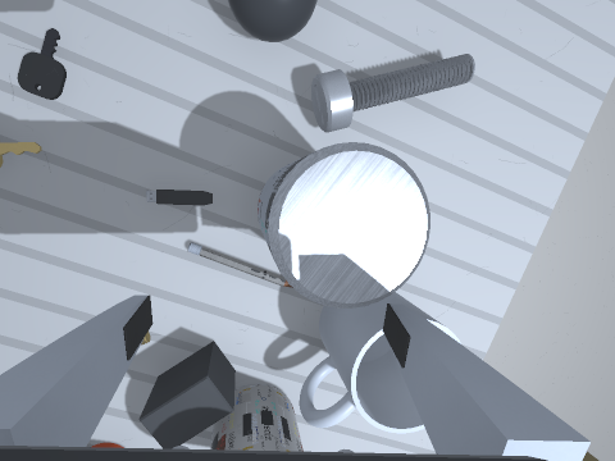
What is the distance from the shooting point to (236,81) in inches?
8.64

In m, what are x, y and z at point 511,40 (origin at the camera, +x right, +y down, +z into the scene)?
(0.156, -0.148, 0.259)

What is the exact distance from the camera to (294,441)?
20.9 cm

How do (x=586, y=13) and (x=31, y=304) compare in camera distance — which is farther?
(x=586, y=13)

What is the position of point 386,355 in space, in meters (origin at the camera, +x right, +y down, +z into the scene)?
(0.063, 0.104, 0.269)

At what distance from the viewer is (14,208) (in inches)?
7.85

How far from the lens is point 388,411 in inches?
8.27

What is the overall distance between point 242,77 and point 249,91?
0.010 m

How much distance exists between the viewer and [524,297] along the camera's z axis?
118.6 centimetres

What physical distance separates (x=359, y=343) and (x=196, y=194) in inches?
5.81

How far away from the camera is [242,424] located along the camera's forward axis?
0.208 meters

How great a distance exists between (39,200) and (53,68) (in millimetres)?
88

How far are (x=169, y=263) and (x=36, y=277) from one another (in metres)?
0.093

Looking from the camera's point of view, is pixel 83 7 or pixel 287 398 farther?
pixel 287 398

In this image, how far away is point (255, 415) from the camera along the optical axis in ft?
0.707

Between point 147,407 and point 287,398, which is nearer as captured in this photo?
point 147,407

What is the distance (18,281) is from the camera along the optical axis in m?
0.206
